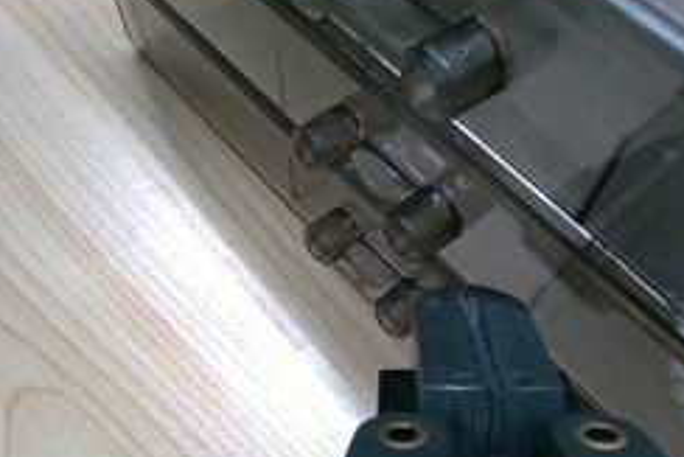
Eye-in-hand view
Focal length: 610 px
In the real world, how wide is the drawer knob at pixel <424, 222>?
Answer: about 0.011 metres
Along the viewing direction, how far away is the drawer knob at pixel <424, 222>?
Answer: about 0.091 metres
